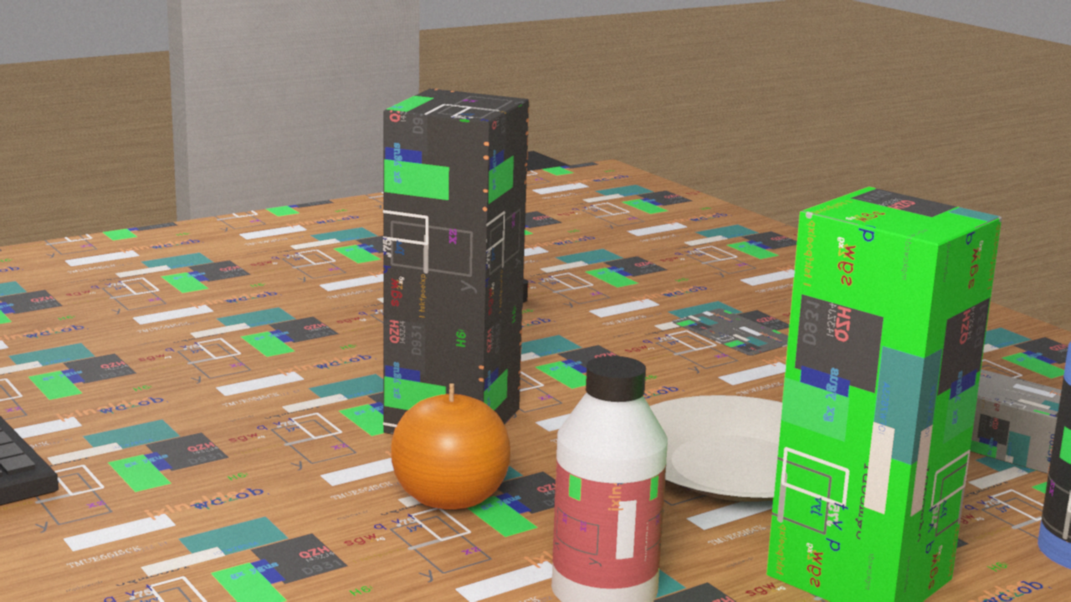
The distance between the lens and the bottle at pixel x=609, y=490 is 78.1 centimeters.
Of the box at pixel x=879, y=395 and the card at pixel x=734, y=331, the one with the larger depth is the card.
In this image, the depth of pixel x=454, y=132 is roughly 92.3 centimeters.
Taking depth into account, the bottle at pixel x=609, y=490 and pixel x=821, y=390 are 11.9 centimeters apart.
